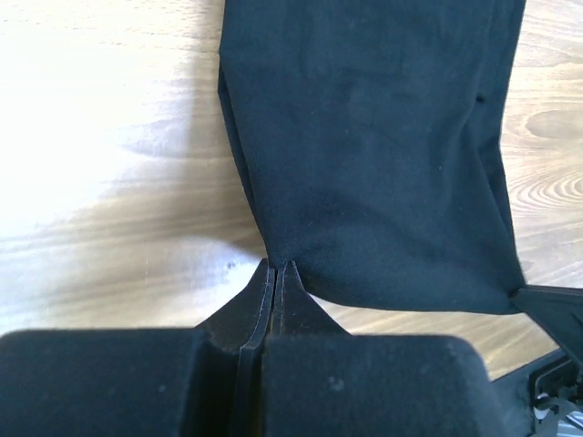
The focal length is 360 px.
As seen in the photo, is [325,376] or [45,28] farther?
[45,28]

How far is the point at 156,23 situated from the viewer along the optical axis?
19.2 centimetres

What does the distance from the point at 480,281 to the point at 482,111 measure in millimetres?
151

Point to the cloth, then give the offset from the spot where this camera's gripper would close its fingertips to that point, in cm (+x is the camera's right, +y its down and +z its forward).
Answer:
(373,146), offset (6.4, -7.4, 10.8)

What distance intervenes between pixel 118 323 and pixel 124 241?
1.83 inches

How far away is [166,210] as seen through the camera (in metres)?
0.20

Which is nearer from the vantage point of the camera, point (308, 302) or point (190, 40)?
point (308, 302)

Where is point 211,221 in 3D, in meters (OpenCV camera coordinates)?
(-0.050, -0.001, 0.217)

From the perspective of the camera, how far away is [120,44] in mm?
186

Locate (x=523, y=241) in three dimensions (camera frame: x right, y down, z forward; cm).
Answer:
(23.7, 2.0, 36.5)

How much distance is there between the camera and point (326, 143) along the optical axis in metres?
0.24

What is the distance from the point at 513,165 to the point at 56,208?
377 millimetres

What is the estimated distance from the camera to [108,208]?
0.19 m

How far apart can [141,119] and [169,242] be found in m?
0.07

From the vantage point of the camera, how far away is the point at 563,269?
0.41 m

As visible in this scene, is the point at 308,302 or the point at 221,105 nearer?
the point at 308,302

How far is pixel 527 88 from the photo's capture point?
346mm

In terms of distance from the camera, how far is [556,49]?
36.0cm
